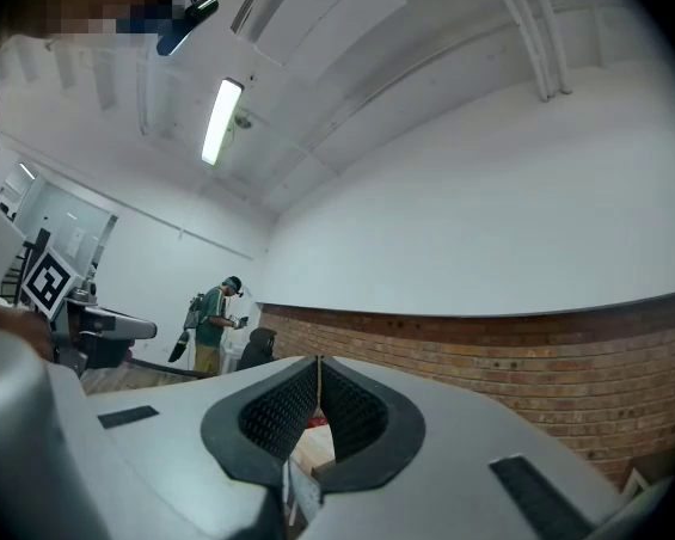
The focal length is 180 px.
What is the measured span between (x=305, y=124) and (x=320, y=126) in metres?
0.181

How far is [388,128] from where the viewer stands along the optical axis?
59.06 inches

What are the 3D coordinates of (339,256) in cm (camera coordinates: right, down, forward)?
(2.2, -12.3, 160.5)

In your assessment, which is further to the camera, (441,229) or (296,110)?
(296,110)

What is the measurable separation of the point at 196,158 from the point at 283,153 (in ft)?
5.403

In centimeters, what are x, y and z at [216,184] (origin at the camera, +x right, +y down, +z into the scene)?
(-207.5, -148.1, 255.3)

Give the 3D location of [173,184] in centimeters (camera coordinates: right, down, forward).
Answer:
(-259.3, -136.1, 205.9)

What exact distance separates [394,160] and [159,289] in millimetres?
3345

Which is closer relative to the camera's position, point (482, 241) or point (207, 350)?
point (482, 241)

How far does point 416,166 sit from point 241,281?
282.1 cm

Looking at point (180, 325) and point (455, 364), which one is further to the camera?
point (180, 325)

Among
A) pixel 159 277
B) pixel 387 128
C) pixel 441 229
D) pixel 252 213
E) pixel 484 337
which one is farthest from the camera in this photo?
pixel 252 213

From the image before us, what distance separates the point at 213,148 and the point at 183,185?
1.201 metres

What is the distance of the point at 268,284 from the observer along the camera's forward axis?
8.380 ft

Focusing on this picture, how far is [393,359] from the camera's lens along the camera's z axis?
1077mm

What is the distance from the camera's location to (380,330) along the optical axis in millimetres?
1223

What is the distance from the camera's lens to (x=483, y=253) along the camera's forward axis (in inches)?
31.24

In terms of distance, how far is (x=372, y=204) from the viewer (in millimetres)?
1522

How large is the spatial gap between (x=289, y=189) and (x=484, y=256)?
2.585 meters

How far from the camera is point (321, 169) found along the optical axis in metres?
2.119

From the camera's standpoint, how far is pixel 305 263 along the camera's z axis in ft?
6.560

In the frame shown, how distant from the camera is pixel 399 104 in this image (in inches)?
48.97

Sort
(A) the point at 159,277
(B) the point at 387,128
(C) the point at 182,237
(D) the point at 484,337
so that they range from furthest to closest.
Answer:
(C) the point at 182,237 → (A) the point at 159,277 → (B) the point at 387,128 → (D) the point at 484,337
